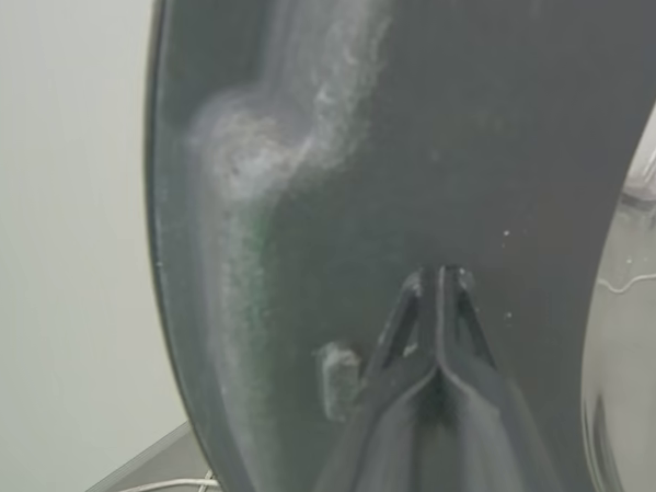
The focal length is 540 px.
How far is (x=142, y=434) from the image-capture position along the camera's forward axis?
2.771 feet

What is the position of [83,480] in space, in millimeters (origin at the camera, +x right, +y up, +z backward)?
(-330, -325, -827)

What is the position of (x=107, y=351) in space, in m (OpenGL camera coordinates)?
(-0.279, -0.138, -0.780)

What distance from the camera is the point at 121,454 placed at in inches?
32.97

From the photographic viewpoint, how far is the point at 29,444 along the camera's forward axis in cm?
77.4

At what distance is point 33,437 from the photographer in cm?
77.4

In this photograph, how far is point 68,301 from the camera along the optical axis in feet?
2.418

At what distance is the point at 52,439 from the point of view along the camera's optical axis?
2.577 ft

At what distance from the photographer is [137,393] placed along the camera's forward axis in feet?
2.685

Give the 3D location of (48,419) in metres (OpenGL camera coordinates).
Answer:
(-0.349, -0.222, -0.775)

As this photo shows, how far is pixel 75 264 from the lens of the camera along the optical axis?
72.4 cm

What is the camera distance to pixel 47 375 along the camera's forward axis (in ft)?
2.485
